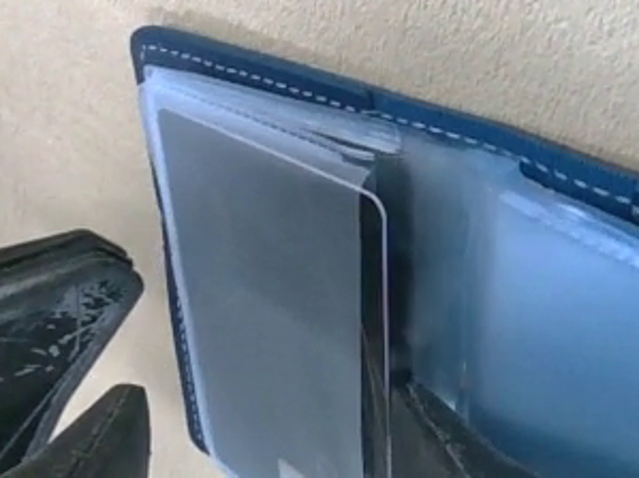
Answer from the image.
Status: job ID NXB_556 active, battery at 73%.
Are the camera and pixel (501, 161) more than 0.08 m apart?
Yep.

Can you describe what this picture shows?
An open blue wallet-like holder with clear plastic sleeves lies on a beige textured surface, with black gripper parts at the left and bottom of the view.

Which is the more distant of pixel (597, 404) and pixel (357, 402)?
Pixel (357, 402) is further.

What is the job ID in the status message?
The job ID is NXB_556.

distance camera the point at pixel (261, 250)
I'd say 0.157 m.

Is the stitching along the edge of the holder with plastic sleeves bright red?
No, the stitching is white or pale, not red.

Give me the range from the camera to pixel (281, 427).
0.179 m or so.

